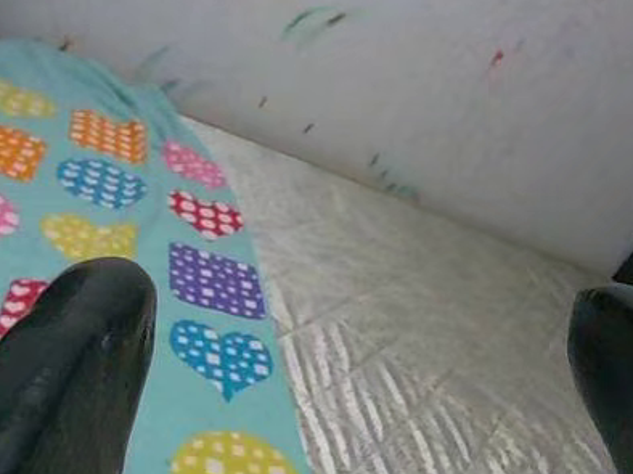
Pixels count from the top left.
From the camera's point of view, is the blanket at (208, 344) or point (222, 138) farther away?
Point (222, 138), by depth.

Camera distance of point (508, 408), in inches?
Close to 36.8 in.

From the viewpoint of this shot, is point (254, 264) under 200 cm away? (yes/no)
Yes.

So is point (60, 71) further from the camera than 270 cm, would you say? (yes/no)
No.

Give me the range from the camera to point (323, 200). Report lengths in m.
Looks like 1.305 m.

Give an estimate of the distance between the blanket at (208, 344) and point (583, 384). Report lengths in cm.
approx 67.1 cm

